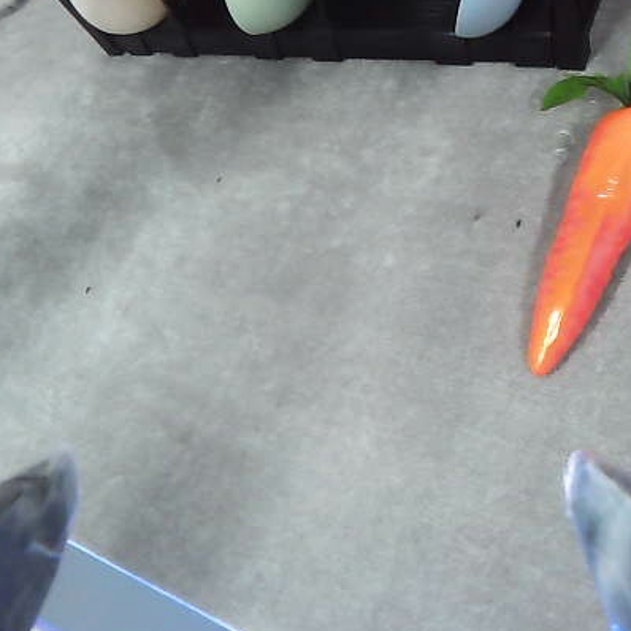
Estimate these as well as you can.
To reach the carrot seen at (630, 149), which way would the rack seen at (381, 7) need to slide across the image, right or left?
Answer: Right
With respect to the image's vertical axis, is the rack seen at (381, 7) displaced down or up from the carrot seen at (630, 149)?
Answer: Up
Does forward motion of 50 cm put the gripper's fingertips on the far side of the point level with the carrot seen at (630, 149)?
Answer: Yep
